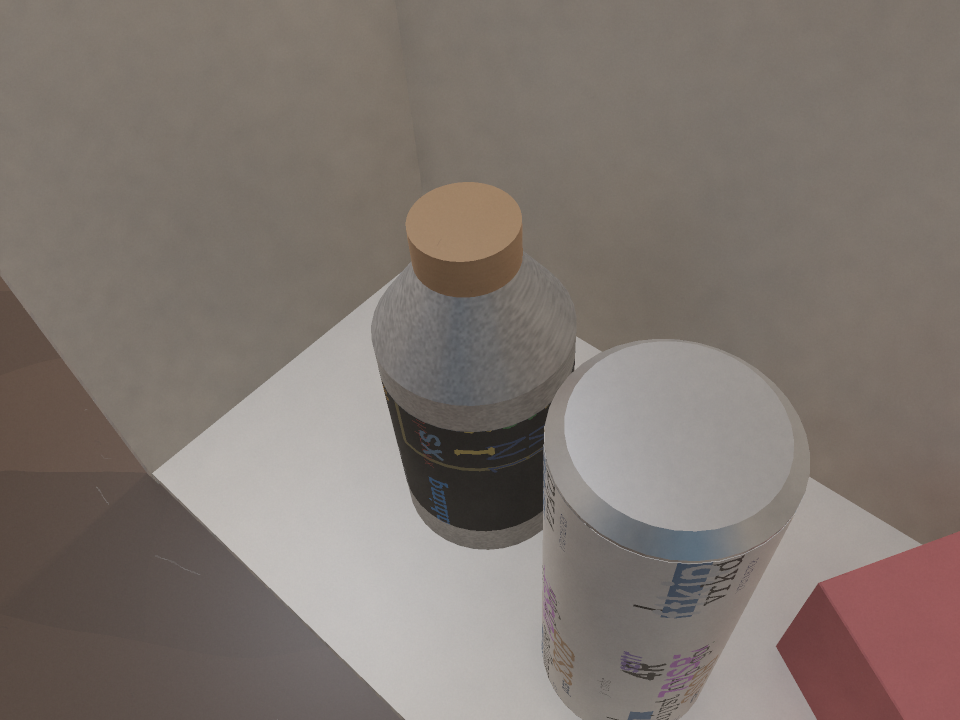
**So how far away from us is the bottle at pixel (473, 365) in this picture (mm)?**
219 millimetres

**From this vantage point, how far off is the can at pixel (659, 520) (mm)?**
151 millimetres

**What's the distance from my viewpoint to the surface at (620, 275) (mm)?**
305 millimetres

